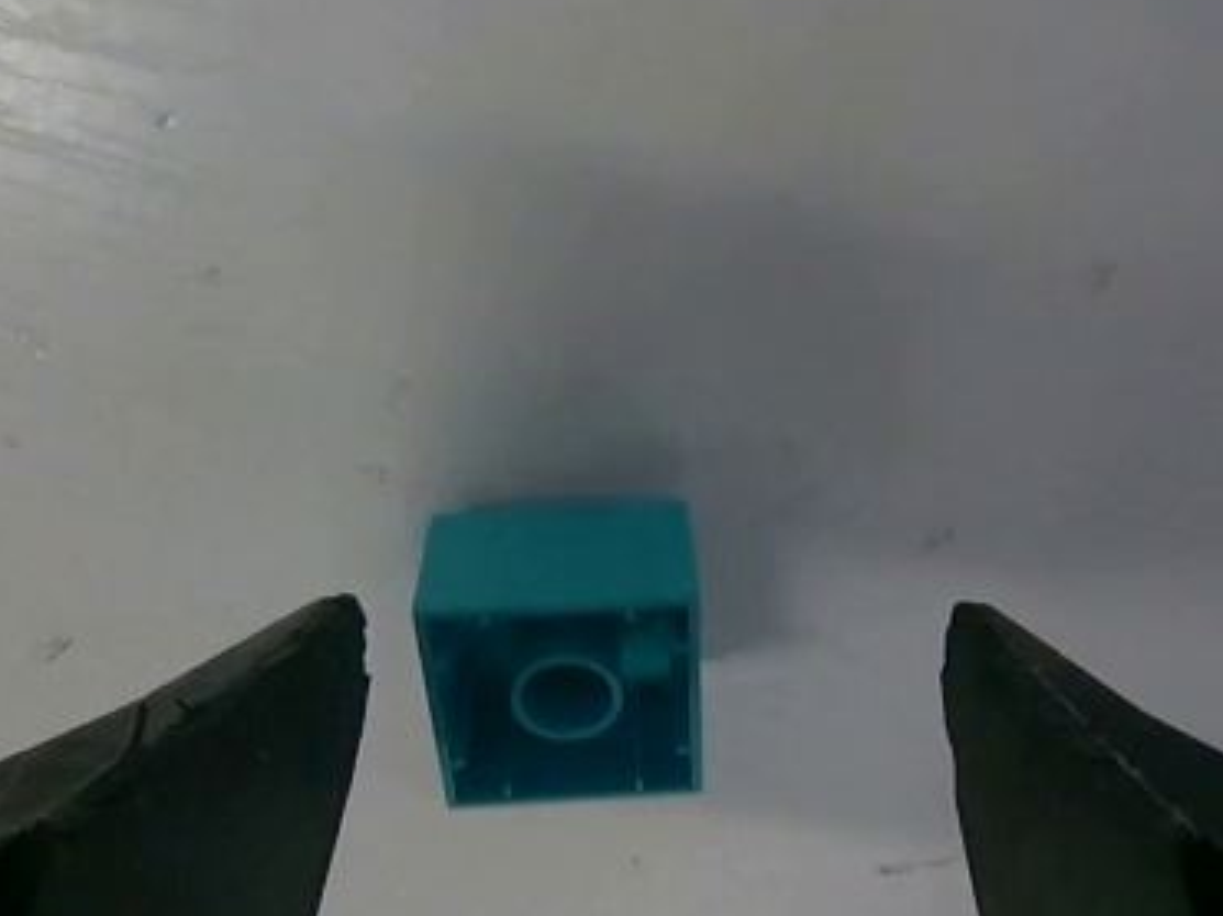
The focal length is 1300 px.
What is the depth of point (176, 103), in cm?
13.1
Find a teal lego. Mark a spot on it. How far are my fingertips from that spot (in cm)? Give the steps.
Where the fingertips would meet: at (647, 628), depth ≈ 14.9 cm
Teal lego: at (562, 650), depth ≈ 14.8 cm
Forward = object depth − fingertip depth = 14.8 − 14.9 = -0.1 cm
Right of the fingertips ≈ -1.0 cm
Down from the fingertips ≈ 0.2 cm
Straight-line distance = √(forward² + right² + down²) = √((-0.1)² + (-1.0)² + 0.2²) = 1.0 cm
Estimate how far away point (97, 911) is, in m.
0.08
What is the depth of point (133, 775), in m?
0.09
